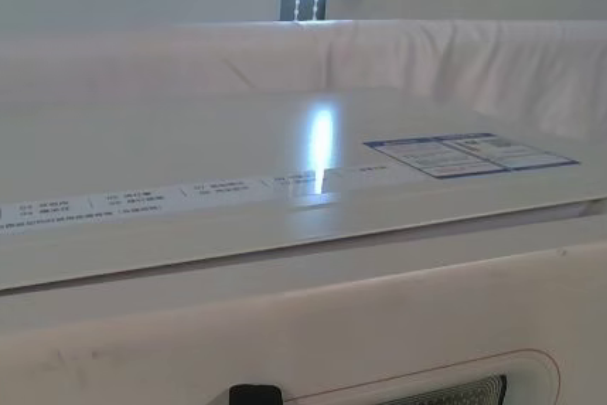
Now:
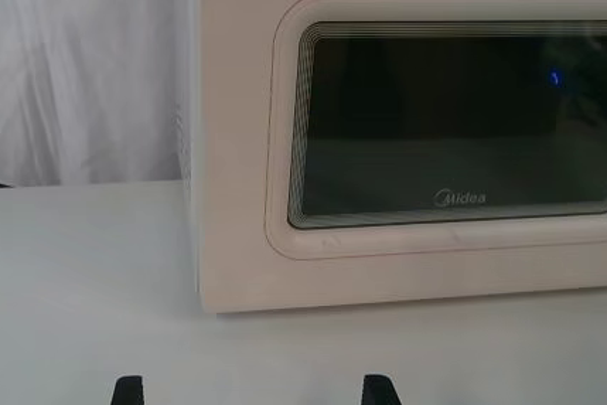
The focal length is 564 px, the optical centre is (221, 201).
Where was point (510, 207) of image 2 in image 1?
out of view
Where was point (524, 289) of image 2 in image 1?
out of view
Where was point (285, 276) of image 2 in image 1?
out of view
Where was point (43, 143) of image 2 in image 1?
out of view
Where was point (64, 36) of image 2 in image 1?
out of view
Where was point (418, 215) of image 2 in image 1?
out of view
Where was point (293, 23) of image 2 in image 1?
out of view
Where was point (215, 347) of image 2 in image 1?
out of view
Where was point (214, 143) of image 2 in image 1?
out of view
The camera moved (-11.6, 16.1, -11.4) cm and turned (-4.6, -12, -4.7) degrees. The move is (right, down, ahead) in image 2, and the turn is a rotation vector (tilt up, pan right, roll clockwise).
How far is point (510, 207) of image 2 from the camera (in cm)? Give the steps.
Match in image 1: out of view, so can't triangulate
Estimated depth ≈ 36.4 cm
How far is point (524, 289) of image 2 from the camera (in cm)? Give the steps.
Match in image 1: out of view, so can't triangulate
Estimated depth ≈ 38.9 cm
